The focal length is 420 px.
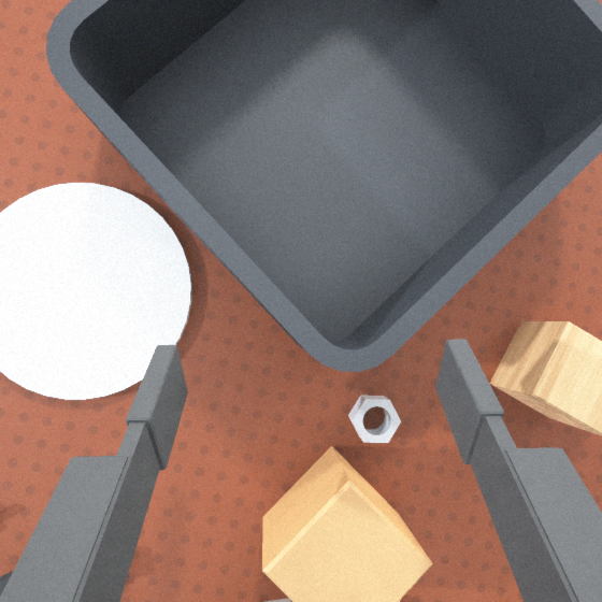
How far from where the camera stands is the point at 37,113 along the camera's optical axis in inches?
7.63

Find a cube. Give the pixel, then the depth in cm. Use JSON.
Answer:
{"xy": [555, 372], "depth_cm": 17.3}

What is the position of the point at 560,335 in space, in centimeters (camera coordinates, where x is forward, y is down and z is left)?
(17.6, 1.4, -10.7)

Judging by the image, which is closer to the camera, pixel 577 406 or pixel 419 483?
pixel 577 406

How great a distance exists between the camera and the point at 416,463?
0.201 m

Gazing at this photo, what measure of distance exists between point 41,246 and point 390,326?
0.155m

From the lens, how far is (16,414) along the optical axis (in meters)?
0.187

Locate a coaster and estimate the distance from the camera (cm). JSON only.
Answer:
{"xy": [87, 289], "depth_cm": 18.8}

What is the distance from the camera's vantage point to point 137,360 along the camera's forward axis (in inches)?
7.43

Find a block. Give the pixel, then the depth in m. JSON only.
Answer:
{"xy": [339, 540], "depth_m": 0.153}

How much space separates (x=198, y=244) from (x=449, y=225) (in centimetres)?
12.0

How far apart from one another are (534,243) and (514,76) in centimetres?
8.1

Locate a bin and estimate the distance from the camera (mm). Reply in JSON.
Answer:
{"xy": [343, 140], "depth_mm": 202}

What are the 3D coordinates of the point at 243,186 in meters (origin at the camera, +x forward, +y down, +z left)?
(0.197, -0.053, 0.027)

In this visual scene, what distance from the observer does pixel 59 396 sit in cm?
18.5

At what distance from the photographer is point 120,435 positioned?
191mm

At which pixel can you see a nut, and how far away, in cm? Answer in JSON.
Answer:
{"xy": [386, 425], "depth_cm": 19.5}

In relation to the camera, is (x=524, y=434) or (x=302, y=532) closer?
(x=302, y=532)

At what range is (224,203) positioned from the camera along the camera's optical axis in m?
0.196

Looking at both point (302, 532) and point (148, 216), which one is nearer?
point (302, 532)

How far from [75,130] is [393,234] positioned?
155mm

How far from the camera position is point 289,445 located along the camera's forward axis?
0.197 m
